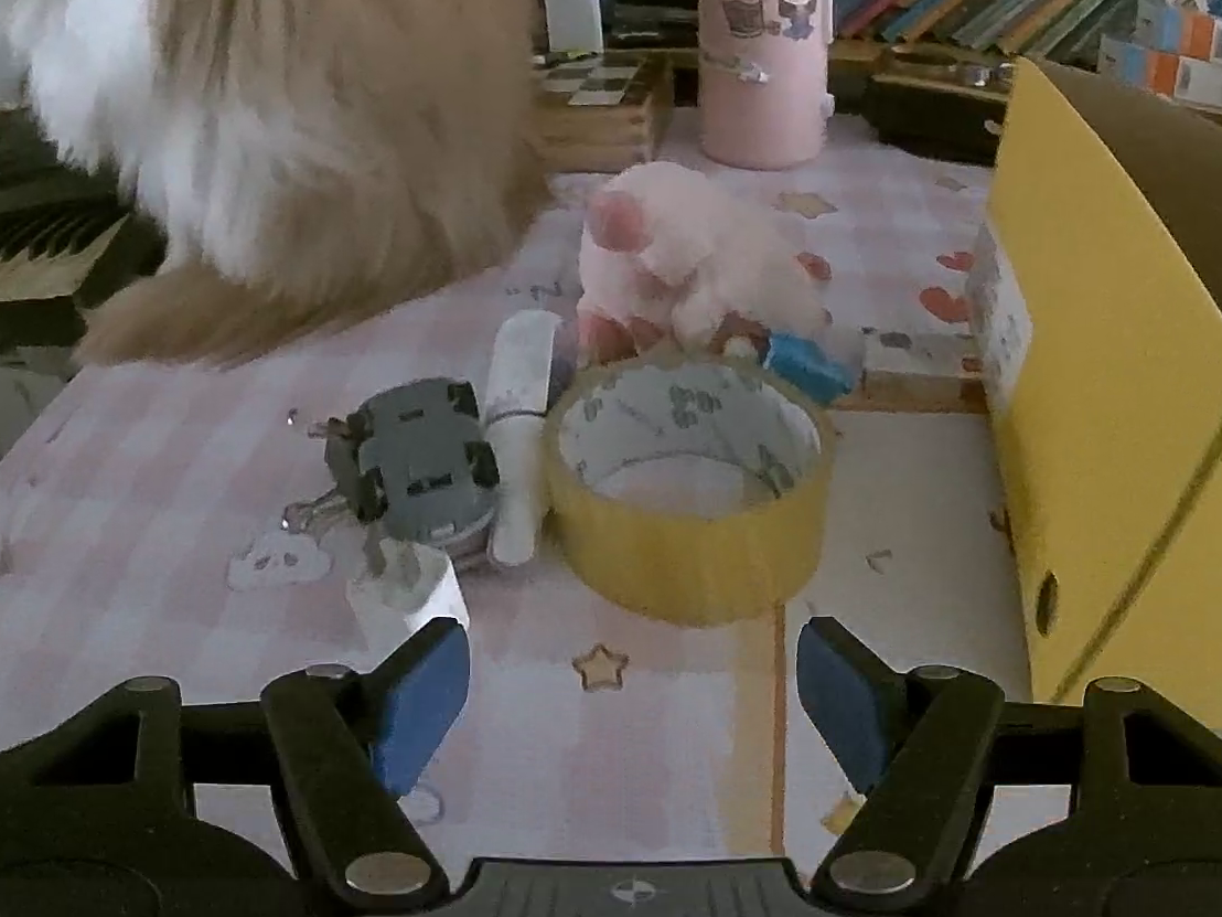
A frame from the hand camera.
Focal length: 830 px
To pick up the yellow tape roll at x=679, y=568, how wide is it across? 8.4 cm
Pick the nearer of the furry tan animal at x=287, y=30 and the yellow tape roll at x=679, y=568. the yellow tape roll
How far does the camera sit from the cardboard box at x=1164, y=289? 15.1 cm
